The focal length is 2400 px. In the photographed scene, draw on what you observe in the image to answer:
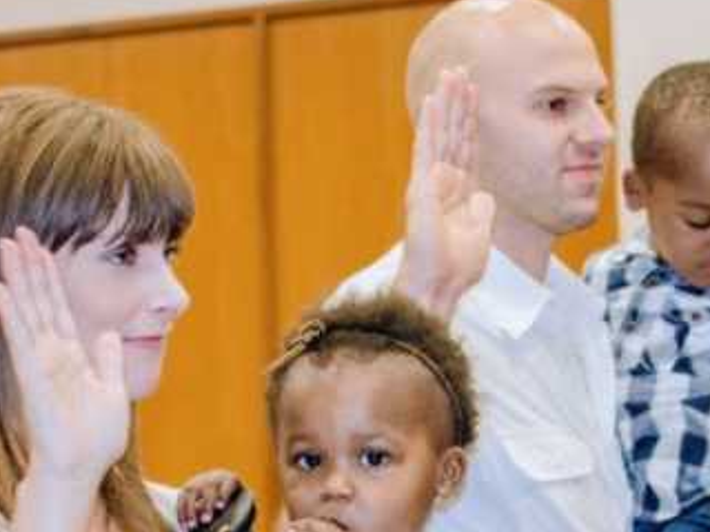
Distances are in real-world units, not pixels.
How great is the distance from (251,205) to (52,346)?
5.16m

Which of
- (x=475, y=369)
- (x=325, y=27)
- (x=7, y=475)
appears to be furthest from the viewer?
(x=325, y=27)

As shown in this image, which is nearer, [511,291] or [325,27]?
[511,291]

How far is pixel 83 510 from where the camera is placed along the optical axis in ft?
5.35

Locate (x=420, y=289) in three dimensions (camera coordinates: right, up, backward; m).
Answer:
(0.07, -0.02, -2.46)

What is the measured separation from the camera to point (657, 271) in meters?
3.09

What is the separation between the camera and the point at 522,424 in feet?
8.98

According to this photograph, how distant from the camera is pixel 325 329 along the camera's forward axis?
7.58 feet

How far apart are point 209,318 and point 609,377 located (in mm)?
4001

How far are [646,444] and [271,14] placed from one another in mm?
4052

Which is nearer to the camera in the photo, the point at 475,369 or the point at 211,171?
the point at 475,369

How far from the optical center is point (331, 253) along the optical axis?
6.76 meters

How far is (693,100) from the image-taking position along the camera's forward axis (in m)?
3.02

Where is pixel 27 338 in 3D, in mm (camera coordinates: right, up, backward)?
(-233, -51, -1706)

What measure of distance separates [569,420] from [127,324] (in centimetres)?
106

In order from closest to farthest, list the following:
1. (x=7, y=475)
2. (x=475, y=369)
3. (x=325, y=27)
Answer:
1. (x=7, y=475)
2. (x=475, y=369)
3. (x=325, y=27)

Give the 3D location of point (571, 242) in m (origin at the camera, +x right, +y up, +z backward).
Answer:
(0.57, 0.06, -6.29)

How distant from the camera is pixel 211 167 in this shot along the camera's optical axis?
691 cm

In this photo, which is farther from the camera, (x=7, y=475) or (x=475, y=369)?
(x=475, y=369)

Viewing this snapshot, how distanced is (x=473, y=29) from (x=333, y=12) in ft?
12.7

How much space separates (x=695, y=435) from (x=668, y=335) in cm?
14

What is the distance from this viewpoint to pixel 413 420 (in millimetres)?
2261

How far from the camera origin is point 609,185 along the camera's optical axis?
6141 mm
